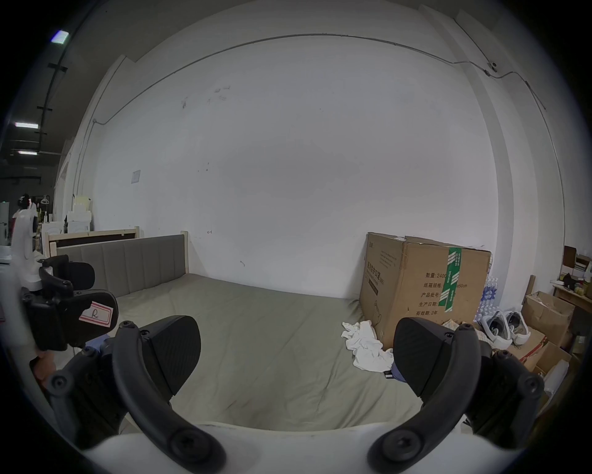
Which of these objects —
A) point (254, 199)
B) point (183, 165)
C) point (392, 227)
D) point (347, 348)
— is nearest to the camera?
point (347, 348)

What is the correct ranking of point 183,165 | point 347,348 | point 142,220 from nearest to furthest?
point 347,348 < point 183,165 < point 142,220

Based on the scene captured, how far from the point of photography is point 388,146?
1070mm

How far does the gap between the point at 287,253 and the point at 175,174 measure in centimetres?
136.4

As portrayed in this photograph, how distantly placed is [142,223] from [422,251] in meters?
2.508

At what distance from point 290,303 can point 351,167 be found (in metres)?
1.018

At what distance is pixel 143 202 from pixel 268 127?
1.688m

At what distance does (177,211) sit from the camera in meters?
1.433

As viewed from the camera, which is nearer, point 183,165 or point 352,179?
point 352,179

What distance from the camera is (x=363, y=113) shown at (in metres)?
1.073

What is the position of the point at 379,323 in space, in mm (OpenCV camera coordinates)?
(377, 390, 674)

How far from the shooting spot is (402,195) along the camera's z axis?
1.087 metres

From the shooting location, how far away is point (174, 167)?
1.414 m

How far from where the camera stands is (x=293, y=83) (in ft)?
3.767

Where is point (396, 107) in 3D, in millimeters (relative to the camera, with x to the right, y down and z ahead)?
(817, -1057, 1007)

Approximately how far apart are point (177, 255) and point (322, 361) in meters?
1.374

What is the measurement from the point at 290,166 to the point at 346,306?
3.449 feet

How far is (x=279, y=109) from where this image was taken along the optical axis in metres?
1.194

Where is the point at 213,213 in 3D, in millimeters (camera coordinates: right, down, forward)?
(-696, -203, 1362)

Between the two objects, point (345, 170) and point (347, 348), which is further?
point (345, 170)

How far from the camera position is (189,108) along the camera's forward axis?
1.345m

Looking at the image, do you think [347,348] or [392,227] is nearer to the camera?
[347,348]

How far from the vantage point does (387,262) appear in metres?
0.722
